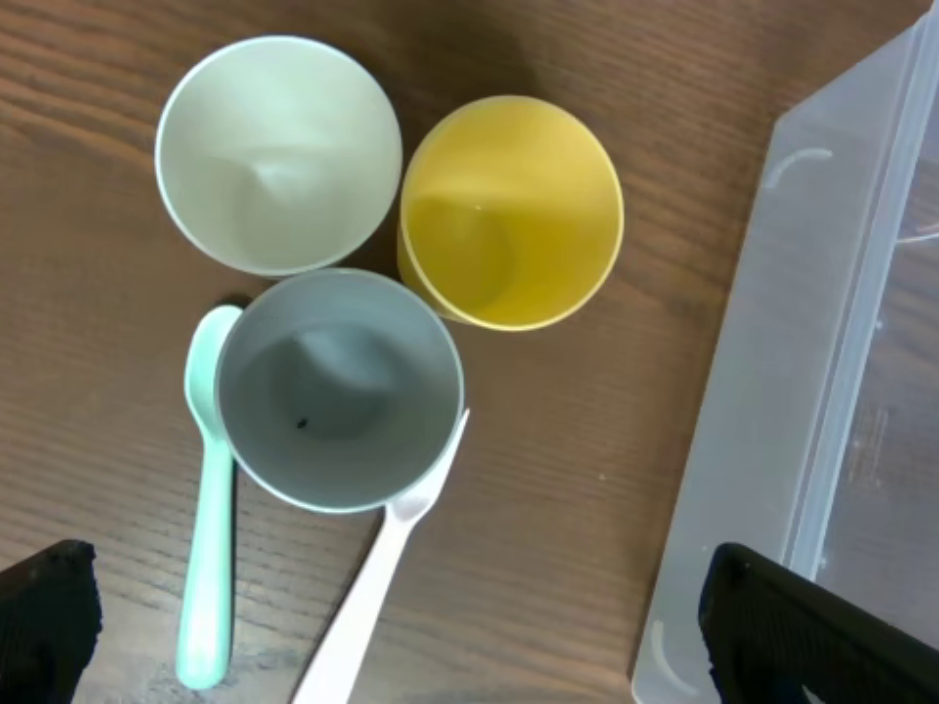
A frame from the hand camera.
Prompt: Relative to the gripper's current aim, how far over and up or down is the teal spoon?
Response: 7.9 centimeters to the left and 15.8 centimeters down.

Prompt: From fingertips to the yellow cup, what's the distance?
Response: 21.3 centimeters.

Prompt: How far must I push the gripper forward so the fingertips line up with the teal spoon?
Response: 11.1 centimeters.

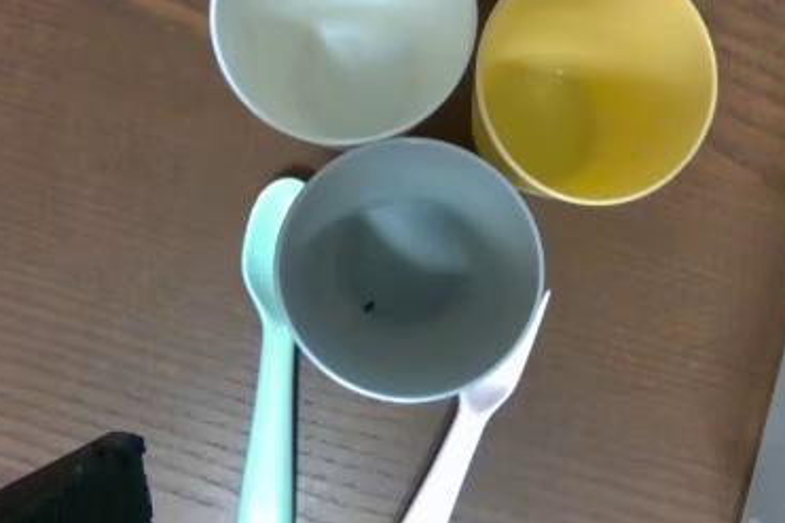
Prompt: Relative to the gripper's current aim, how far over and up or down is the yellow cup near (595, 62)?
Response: 5.2 centimeters to the right and 1.1 centimeters up.

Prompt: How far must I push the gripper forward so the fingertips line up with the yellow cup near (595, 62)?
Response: 20.6 centimeters.

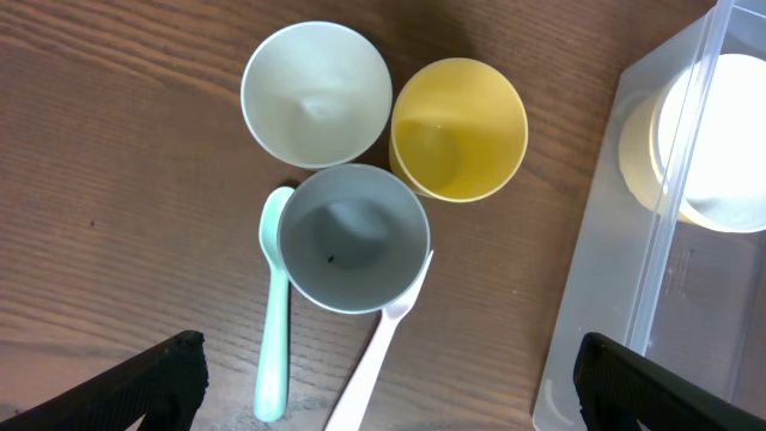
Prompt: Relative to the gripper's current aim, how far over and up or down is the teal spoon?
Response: 7.9 centimeters to the left and 15.9 centimeters down.

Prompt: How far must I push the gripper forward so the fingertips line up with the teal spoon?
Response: 11.0 centimeters.

